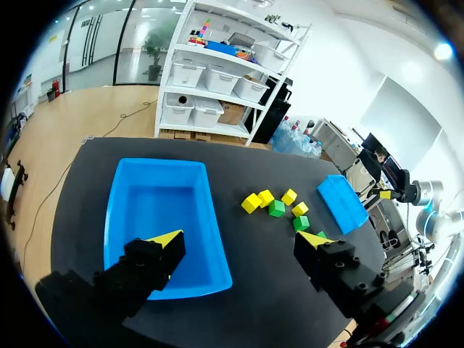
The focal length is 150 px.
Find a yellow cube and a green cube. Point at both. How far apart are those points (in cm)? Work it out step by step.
Yellow cube: at (251, 202), depth ~ 33.1 cm
Green cube: at (276, 206), depth ~ 35.5 cm
Gap across the image ~ 6.4 cm
Depth gap = 35.5 - 33.1 = 2.4 cm
Distance = sqrt(gap across the image**2 + depth gap**2) = sqrt(6.4**2 + 2.4**2) = 6.8 cm
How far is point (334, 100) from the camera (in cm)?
210.3
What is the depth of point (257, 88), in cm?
135.1
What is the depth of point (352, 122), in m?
2.597
